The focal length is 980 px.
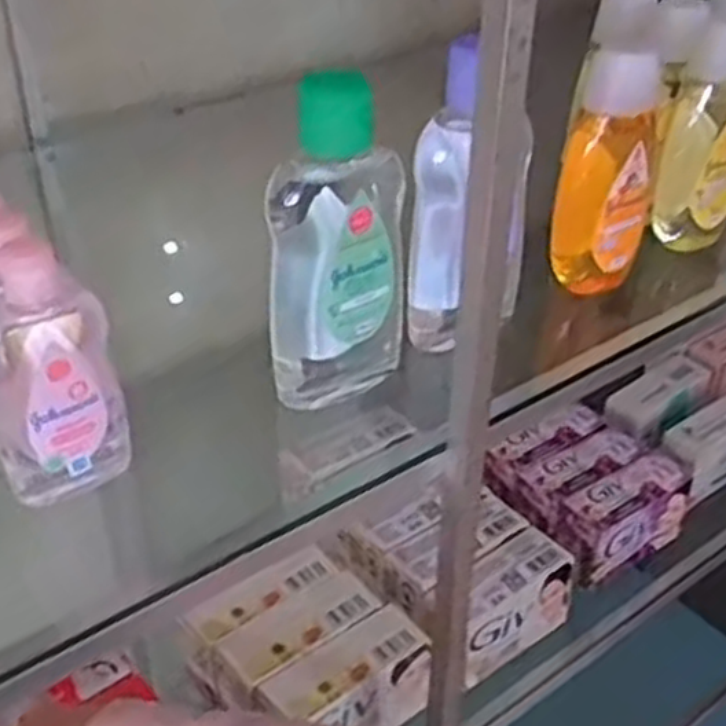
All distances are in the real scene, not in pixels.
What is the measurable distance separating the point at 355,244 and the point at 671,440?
37.8 cm

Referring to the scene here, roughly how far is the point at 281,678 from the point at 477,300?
0.256 meters

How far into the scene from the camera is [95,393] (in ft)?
1.139

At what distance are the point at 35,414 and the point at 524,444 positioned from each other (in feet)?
1.276

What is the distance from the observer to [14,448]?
344 millimetres

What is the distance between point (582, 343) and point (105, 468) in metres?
0.268

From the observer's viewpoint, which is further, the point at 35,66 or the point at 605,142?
the point at 35,66

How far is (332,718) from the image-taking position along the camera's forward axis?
1.620 feet

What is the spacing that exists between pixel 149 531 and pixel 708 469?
1.519 ft

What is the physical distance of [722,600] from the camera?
1145 millimetres

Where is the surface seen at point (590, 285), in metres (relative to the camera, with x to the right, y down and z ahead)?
(0.115, -0.039, 0.493)

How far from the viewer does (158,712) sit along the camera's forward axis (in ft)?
1.342

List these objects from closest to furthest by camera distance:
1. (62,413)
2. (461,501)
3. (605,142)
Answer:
1. (62,413)
2. (461,501)
3. (605,142)

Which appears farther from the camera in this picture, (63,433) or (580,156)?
(580,156)

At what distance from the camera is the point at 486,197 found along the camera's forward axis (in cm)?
32.3

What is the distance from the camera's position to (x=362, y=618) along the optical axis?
1.764 feet

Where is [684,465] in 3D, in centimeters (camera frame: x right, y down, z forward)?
(21.7, 6.9, 65.6)

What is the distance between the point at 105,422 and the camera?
0.355 m

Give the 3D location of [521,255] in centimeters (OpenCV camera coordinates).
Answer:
(7.2, -4.9, 44.5)

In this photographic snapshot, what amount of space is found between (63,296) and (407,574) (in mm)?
302

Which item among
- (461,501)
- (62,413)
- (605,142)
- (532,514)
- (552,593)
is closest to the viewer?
(62,413)

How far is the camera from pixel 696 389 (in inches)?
29.06

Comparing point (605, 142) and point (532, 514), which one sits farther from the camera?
point (532, 514)
